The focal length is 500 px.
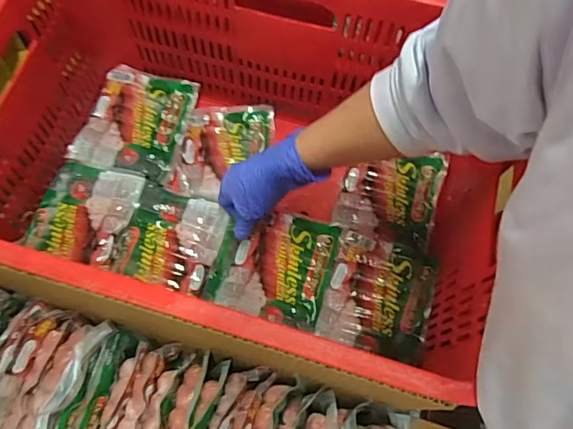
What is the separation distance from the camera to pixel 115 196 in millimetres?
586

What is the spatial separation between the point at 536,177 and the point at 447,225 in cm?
35.8

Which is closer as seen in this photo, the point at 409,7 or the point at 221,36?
the point at 409,7

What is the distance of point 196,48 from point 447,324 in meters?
0.435

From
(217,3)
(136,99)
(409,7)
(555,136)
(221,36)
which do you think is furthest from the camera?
(136,99)

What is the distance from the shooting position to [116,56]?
65.8 cm

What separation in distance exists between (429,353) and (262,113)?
37.3cm

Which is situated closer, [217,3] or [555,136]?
[555,136]

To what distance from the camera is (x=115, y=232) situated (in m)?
0.570

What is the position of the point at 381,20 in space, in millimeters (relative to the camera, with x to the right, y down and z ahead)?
(95, -196, 505)

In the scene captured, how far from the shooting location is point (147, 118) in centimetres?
65.3

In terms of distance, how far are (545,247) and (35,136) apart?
0.523 metres

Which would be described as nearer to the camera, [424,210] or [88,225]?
[88,225]

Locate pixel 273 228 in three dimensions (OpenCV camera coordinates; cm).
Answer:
(-1.6, 1.8, 60.4)

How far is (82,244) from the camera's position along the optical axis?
559 mm

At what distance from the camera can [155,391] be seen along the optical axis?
477mm

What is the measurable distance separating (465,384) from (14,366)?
1.352 ft

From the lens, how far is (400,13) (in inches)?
19.35

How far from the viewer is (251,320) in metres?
0.356

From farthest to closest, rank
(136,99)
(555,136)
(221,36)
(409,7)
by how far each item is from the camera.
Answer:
(136,99) → (221,36) → (409,7) → (555,136)

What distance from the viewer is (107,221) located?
0.574m

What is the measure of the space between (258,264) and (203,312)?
23.6 cm

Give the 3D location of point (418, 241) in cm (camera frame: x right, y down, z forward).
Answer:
(16.6, 3.3, 63.1)
